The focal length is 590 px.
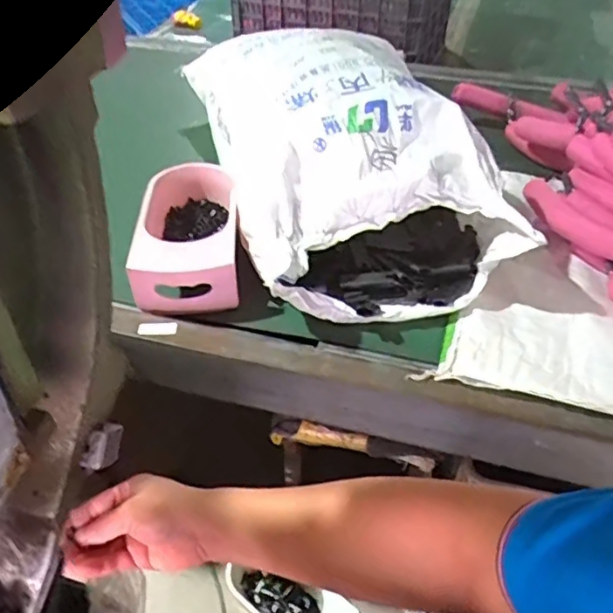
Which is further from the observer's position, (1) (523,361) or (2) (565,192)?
(2) (565,192)

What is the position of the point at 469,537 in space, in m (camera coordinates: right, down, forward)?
(0.105, 0.148, 0.377)

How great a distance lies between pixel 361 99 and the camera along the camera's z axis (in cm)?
86.3

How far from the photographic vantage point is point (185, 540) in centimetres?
46.6

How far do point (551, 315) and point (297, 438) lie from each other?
476 millimetres

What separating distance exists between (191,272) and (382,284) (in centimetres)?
28.3

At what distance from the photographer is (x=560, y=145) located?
1188 millimetres

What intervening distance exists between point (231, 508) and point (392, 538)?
130 mm

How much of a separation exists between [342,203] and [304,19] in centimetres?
108.0

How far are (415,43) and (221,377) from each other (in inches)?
51.22

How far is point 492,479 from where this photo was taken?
1007 millimetres

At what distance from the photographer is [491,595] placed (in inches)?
14.52

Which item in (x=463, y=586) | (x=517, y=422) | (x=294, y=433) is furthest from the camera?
(x=294, y=433)

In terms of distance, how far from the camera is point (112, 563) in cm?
48.6

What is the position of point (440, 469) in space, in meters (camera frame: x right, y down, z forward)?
(0.239, 0.290, 1.048)

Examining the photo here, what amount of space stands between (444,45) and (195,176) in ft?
4.696

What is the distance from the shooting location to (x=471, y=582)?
1.227 feet

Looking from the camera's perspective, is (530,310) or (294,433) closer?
(530,310)

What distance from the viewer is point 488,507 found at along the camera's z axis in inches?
14.98

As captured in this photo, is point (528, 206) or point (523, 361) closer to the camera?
point (523, 361)

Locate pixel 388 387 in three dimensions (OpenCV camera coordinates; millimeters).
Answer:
(104, 103, 746)

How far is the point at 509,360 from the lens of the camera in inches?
30.82

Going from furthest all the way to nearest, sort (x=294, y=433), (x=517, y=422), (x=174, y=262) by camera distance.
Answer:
(x=294, y=433) > (x=174, y=262) > (x=517, y=422)
